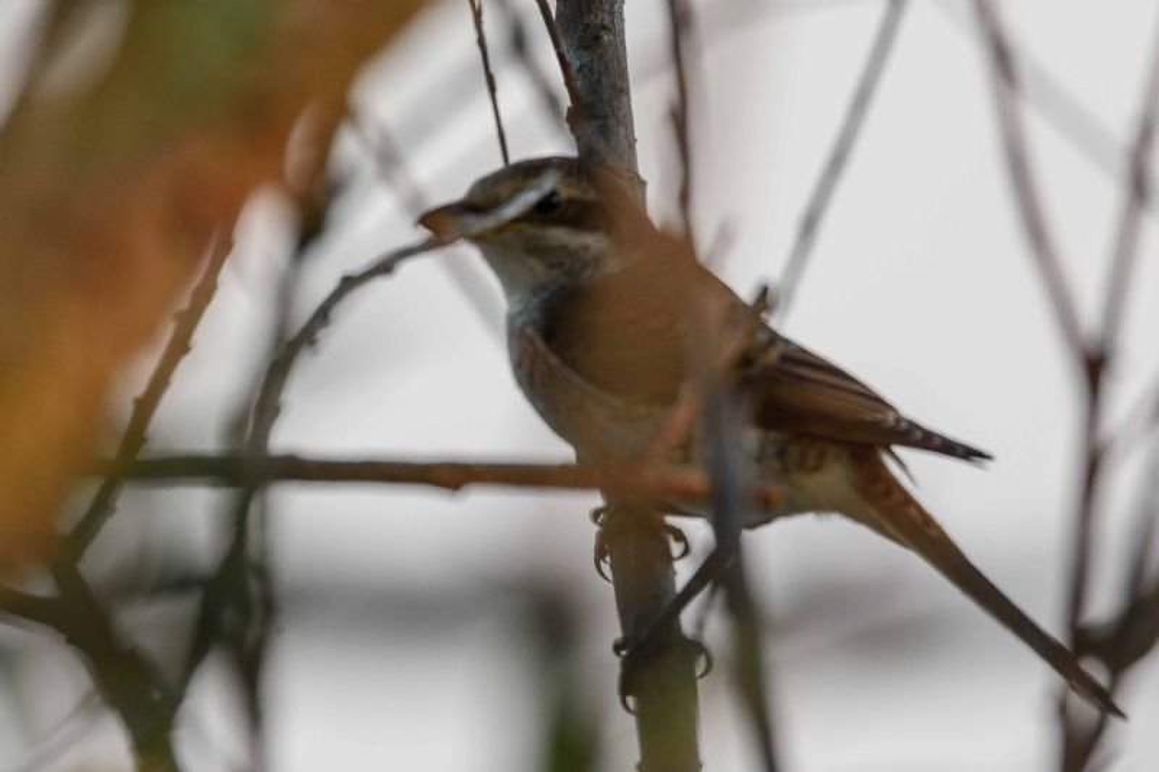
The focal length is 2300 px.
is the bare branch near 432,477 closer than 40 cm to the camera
no
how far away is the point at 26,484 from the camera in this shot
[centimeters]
39.0 cm
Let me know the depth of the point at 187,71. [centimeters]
38.7 cm
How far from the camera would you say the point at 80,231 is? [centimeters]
38.4 cm
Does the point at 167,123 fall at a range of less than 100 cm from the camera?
yes
